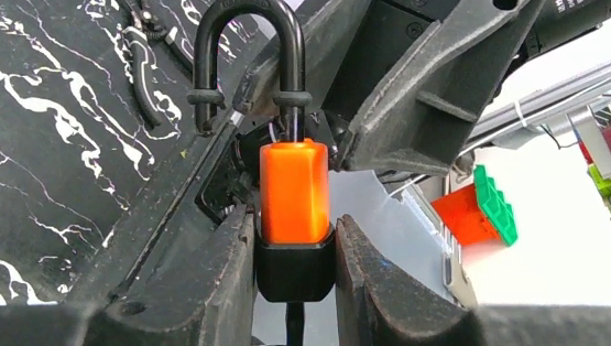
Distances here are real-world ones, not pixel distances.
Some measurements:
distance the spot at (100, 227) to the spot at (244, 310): 0.301 meters
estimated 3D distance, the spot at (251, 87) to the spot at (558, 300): 2.726 meters
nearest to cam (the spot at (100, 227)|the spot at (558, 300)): The spot at (100, 227)
